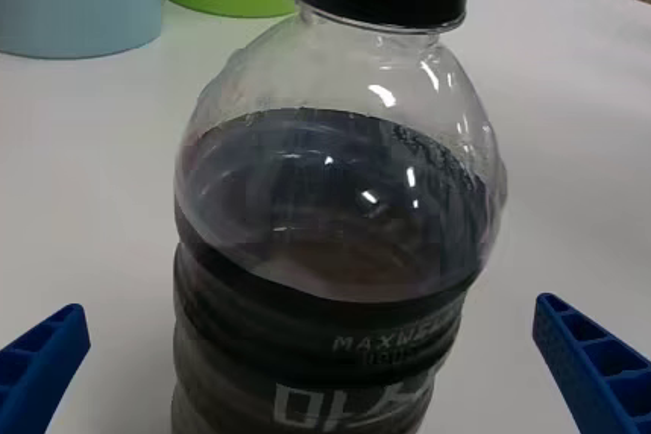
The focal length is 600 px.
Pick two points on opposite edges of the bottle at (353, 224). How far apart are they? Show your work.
True span ≈ 6.2 cm
Edges: (179, 156), (477, 273)
Span in the image = √((477 - 179)² + (273 - 156)²) = 320 px
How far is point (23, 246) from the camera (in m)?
0.26
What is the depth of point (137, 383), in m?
0.21
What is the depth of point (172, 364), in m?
0.22
